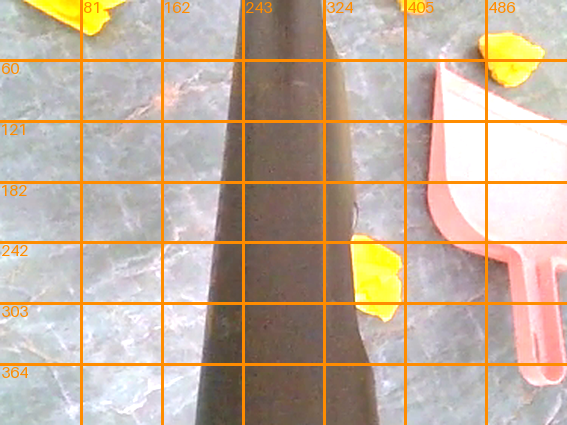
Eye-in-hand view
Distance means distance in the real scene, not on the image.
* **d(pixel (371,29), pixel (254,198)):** 34.1 cm
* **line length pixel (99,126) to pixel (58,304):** 9.3 cm
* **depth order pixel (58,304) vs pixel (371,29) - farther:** pixel (371,29)
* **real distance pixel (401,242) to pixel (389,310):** 5.1 cm
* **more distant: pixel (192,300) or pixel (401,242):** pixel (401,242)
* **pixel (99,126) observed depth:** 30.4 cm
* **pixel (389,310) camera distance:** 33.1 cm
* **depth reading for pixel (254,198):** 8.3 cm
